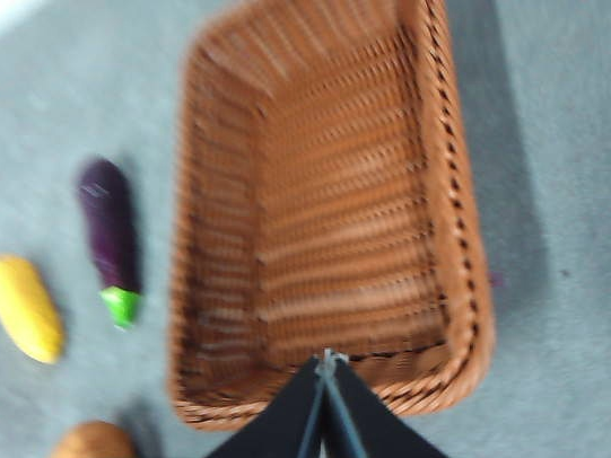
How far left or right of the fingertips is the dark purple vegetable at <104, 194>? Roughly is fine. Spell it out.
twenty centimetres left
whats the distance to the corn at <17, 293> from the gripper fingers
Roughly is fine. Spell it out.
forty-four centimetres
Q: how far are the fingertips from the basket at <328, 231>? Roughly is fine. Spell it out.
twenty-one centimetres
